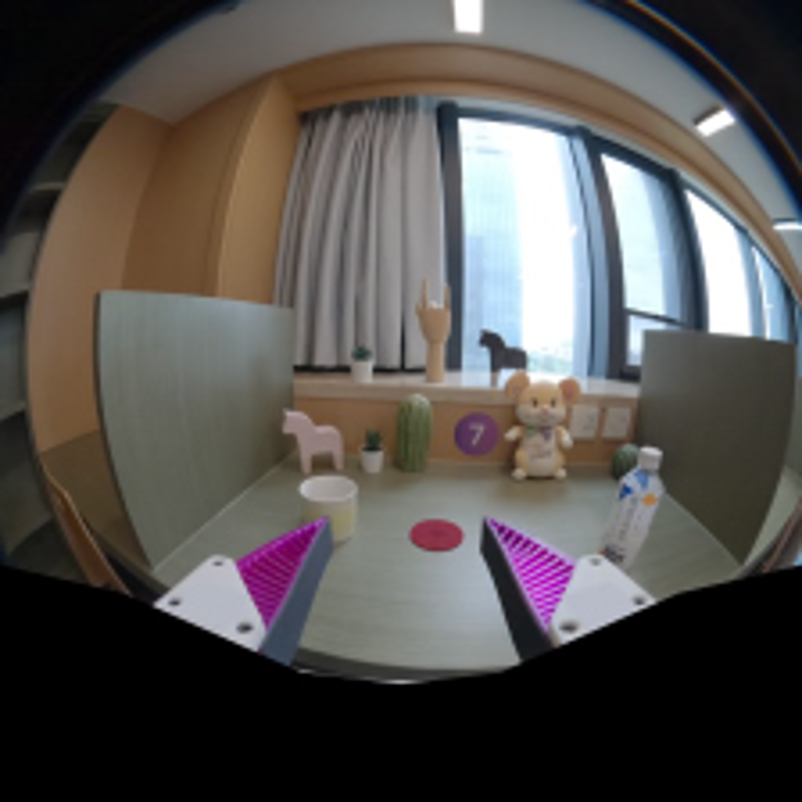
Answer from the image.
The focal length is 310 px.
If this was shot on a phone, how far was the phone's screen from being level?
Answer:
79°
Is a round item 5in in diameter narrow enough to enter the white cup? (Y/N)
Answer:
N
